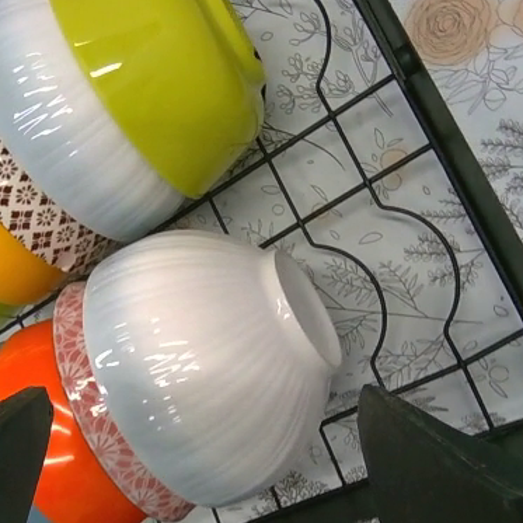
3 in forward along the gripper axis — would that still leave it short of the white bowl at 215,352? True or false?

false

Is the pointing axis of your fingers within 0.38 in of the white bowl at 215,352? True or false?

false

